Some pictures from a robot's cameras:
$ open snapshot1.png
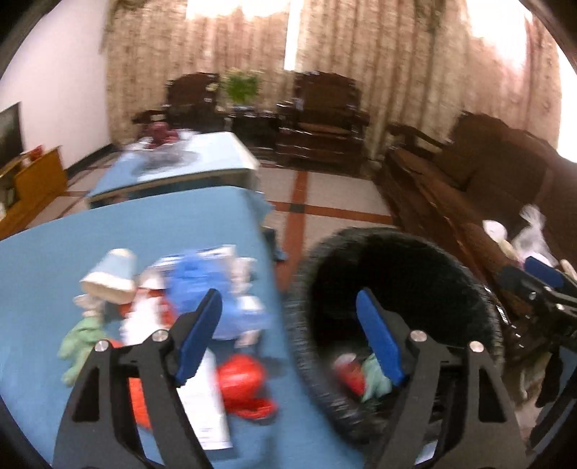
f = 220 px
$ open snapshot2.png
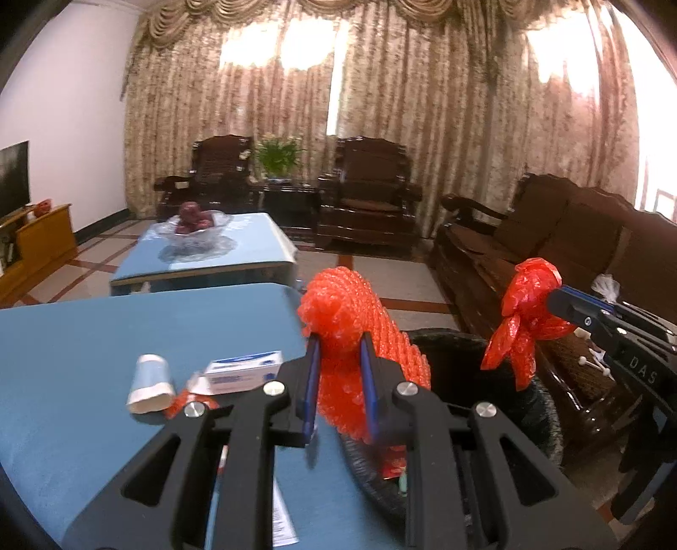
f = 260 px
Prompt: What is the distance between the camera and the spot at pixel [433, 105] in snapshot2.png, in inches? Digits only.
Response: 85.0

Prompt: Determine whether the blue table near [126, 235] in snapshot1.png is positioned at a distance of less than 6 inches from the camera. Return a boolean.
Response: false

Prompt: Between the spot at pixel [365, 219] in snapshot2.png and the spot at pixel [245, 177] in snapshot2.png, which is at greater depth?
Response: spot at pixel [245, 177] in snapshot2.png

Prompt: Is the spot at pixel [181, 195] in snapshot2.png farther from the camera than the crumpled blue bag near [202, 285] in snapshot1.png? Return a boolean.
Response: true

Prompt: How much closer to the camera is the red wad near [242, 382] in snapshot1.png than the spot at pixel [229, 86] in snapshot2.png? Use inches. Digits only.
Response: 77.8

